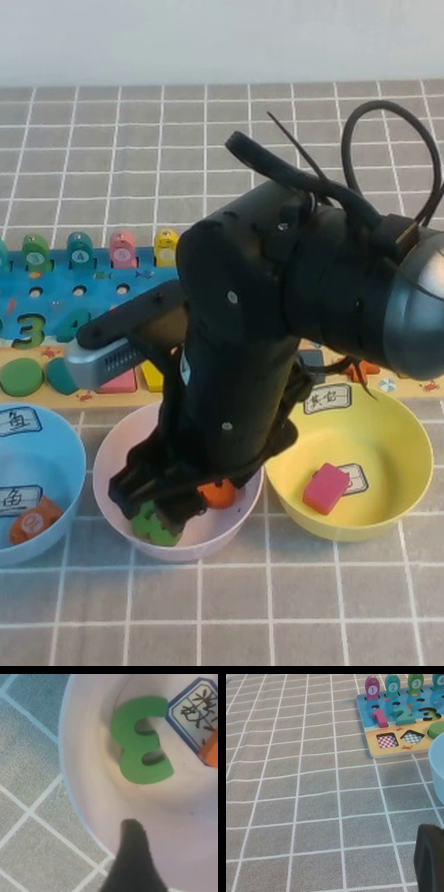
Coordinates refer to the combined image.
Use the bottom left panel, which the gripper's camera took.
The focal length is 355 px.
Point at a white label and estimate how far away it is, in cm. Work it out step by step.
Pixel: (197, 710)
Opposite edges: (182, 691), (214, 729)
Span in pixels = sqrt((214 - 182)^2 + (729 - 691)^2) = 50 px
Actual span ≈ 2.3 cm
Distance = focal length * actual span / span in pixels = 355 * 2.3 / 50 = 16.3 cm
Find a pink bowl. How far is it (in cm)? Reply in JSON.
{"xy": [91, 810], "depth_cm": 14.2}
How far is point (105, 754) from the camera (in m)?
0.17
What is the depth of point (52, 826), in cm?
19.0
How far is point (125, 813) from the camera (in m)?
0.16
